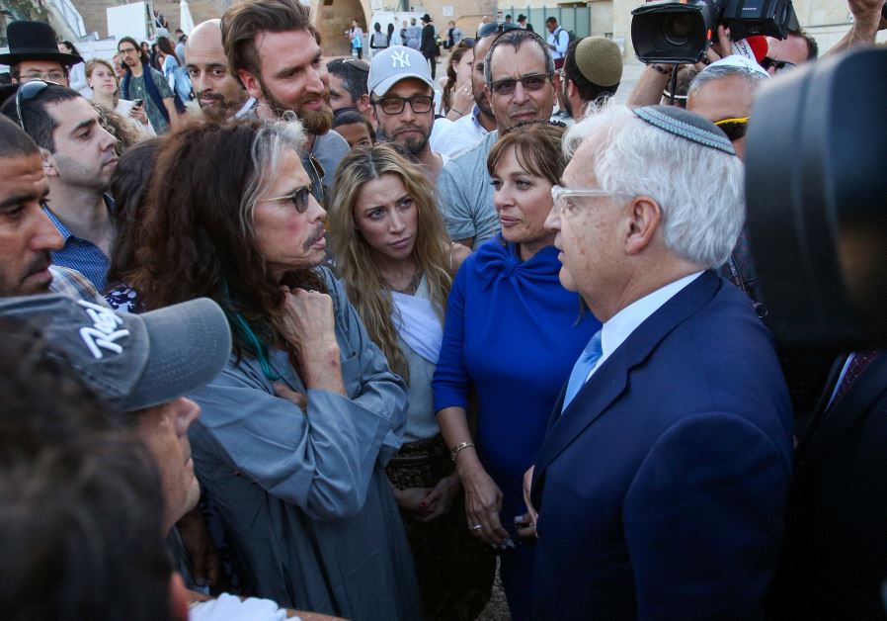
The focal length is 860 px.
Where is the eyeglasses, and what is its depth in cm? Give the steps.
Position in the image: (569, 192)
Edges: (551, 197), (630, 195)
Apparent size = sqrt((630 - 551)^2 + (197 - 195)^2) = 79 px
Actual size ≈ 10.5 cm
Distance = focal length * actual size / apparent size = 860 * 10.5 / 79 = 114.3 cm
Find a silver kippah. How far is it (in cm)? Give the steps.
Position in the image: (685, 126)
Edges: (632, 108), (735, 151)
Apparent size = sqrt((735 - 632)^2 + (151 - 108)^2) = 112 px
Actual size ≈ 13.6 cm
Distance = focal length * actual size / apparent size = 860 * 13.6 / 112 = 104.4 cm
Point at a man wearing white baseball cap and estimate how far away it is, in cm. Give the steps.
Position in the image: (405, 104)
Edges: (388, 47), (432, 181)
Apparent size = sqrt((432 - 388)^2 + (181 - 47)^2) = 141 px
Actual size ≈ 34.6 cm
Distance = focal length * actual size / apparent size = 860 * 34.6 / 141 = 211.0 cm
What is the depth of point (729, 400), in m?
0.932
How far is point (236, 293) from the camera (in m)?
1.204
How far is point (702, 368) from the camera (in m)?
0.975
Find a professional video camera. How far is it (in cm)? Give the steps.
Position in the image: (820, 201)
Edges: (820, 61), (820, 349)
Apparent size = 349 - 61 = 288 px
Actual size ≈ 20.5 cm
Distance = focal length * actual size / apparent size = 860 * 20.5 / 288 = 61.2 cm
